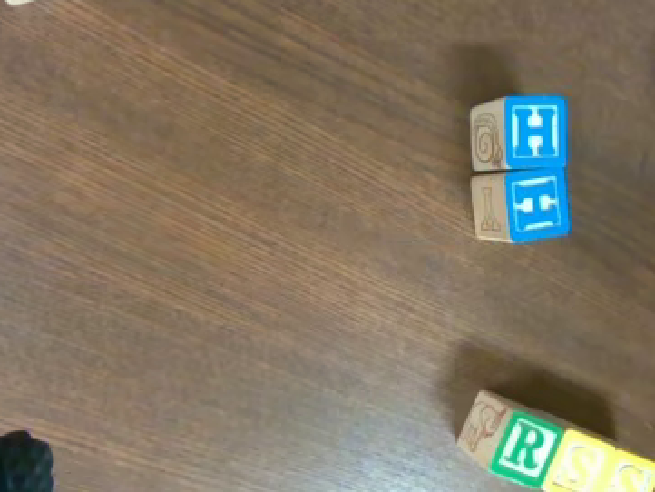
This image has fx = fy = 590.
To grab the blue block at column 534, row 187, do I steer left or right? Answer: right
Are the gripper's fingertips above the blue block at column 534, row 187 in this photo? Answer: no
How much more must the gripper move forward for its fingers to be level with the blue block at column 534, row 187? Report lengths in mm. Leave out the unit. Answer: 172
